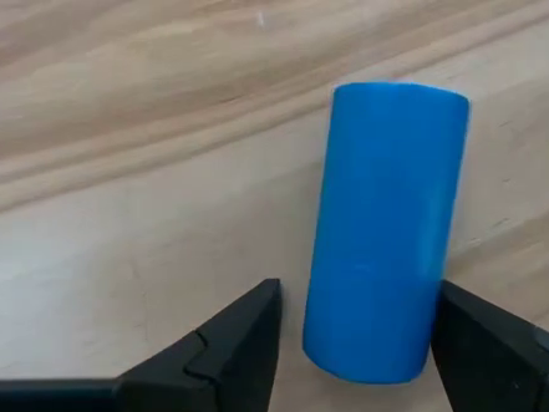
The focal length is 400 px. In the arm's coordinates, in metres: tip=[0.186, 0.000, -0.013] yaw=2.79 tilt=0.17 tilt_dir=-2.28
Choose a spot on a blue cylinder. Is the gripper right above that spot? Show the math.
Blue cylinder: pixel (387, 230)
Spot straight below the gripper: (357, 293)
Gap right in the image: about 0.003 m
Gap up in the image: about 0.021 m
Image right, in the arm's axes = (cos(yaw), sin(yaw)) = (cos(2.79), sin(2.79)) = (-0.939, 0.344)
Image up, in the arm's axes = (-sin(yaw), cos(yaw)) = (-0.344, -0.939)
Move = gap right * image right + gap up * image up = 0.003 * (-0.939, 0.344) + 0.021 * (-0.344, -0.939) = (-0.010, -0.019) m
Target = tip + move = (0.186, 0.000) + (-0.010, -0.019) = (0.176, -0.019) m
Distance to move = sqrt((-0.010)^2 + (-0.019)^2) = 0.021 m
Lined up (within 0.02 m)? 0.021 >= 0.02, so no
